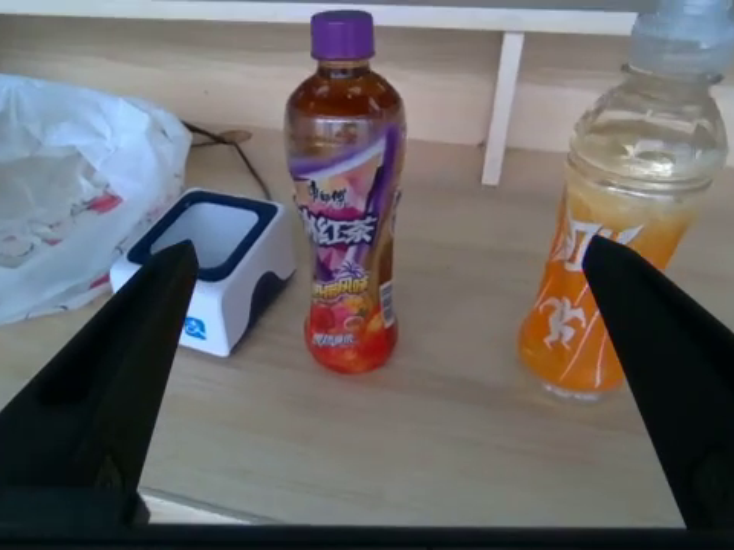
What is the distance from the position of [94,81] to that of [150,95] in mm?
92

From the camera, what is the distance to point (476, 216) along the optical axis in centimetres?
50.2

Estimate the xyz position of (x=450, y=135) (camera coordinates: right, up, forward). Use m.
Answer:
(0.107, 0.179, 0.644)

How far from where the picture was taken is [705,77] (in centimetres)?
20.8

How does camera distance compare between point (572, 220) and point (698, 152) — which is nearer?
point (698, 152)

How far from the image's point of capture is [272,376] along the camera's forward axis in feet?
1.14

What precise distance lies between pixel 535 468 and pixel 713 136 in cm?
19.6

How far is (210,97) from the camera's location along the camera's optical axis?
2.287 ft

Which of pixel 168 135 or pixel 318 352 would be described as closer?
pixel 318 352

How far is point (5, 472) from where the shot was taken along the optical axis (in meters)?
0.06

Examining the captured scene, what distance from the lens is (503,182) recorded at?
0.56 m

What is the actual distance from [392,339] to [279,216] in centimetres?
12.7

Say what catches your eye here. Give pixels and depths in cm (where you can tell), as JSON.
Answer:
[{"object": "bag", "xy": [8, 199], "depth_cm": 54.4}, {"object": "tea bottle", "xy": [349, 199], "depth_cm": 25.6}, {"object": "orange bottle", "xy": [613, 229]}, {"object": "scanner", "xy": [214, 268], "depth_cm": 33.8}]

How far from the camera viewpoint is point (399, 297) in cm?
41.0

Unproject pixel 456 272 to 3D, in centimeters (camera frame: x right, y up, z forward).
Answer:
(7.7, 0.2, 43.4)

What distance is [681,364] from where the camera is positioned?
0.09 meters

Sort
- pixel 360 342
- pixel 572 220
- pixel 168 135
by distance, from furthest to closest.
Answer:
pixel 168 135 > pixel 360 342 > pixel 572 220
